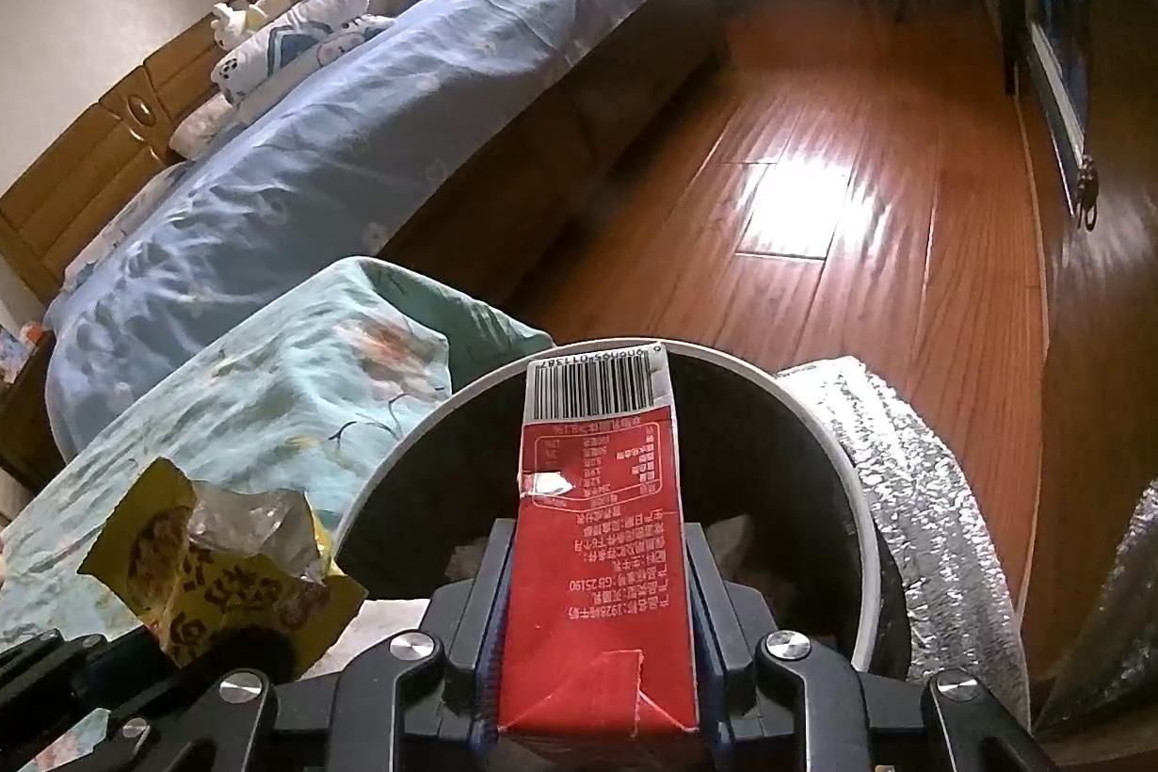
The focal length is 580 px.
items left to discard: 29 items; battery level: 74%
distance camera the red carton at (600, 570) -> approximately 96 millimeters
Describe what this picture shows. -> A gripper holds a red carton over a round bin in a bedroom with a wooden floor and a bed with blue bedding, while a yellow wrapper is at the left.
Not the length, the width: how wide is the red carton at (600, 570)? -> approximately 30 millimeters
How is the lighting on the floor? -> A bright light is reflecting off the shiny wooden floor, leaving a white glare patch.
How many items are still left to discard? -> There are 29 items left to discard.
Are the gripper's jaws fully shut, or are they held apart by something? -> The jaws are partly open, closed around a red carton.
